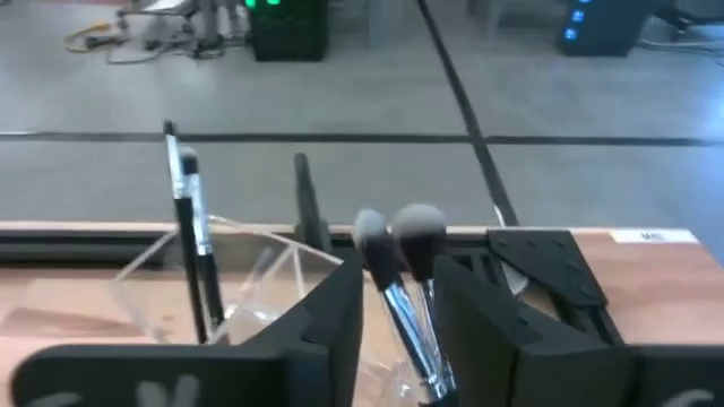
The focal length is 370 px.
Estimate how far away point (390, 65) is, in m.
2.458
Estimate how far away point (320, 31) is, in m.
2.395
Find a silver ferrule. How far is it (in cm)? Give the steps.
Position in the image: (201, 236)
Edges: (193, 174), (204, 253)
Apparent size = sqrt((204 - 193)**2 + (253 - 174)**2) = 80 px
Physical size ~ 4.0 cm
Depth = focal length * physical size / apparent size = 370 * 4.0 / 80 = 18.5 cm
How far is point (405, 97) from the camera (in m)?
2.151
